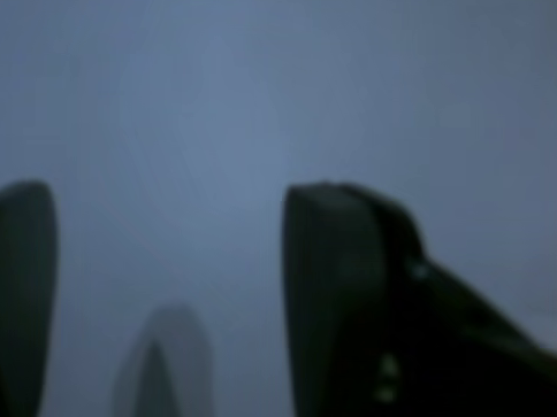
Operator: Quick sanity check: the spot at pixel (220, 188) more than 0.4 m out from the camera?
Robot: No.
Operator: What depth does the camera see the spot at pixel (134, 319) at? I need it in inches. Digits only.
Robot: 6.9
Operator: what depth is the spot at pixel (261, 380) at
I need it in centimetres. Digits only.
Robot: 17.1
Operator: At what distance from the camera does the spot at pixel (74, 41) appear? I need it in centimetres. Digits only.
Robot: 19.5
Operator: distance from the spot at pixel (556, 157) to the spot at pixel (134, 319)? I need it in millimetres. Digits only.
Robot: 124
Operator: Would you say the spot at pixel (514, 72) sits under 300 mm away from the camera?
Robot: Yes.
